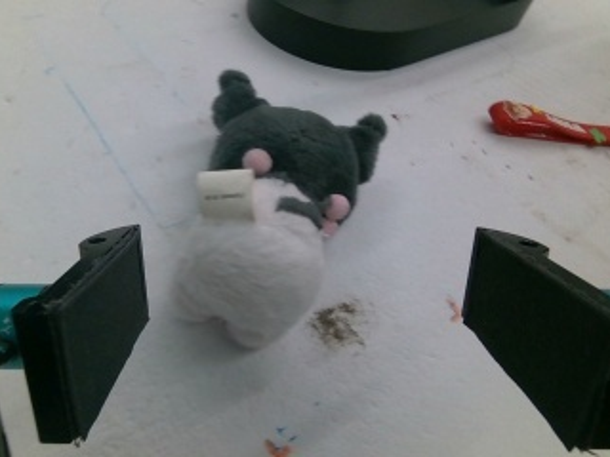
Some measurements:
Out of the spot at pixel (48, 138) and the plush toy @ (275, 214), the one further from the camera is the spot at pixel (48, 138).
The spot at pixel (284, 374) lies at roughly 15.8 cm from the camera.
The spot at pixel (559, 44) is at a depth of 39.7 cm.
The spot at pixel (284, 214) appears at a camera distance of 13.6 cm.
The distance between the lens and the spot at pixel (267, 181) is 14.6 cm.
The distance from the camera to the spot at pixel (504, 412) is 16.7 cm.
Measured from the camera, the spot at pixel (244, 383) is 15.2 cm away.
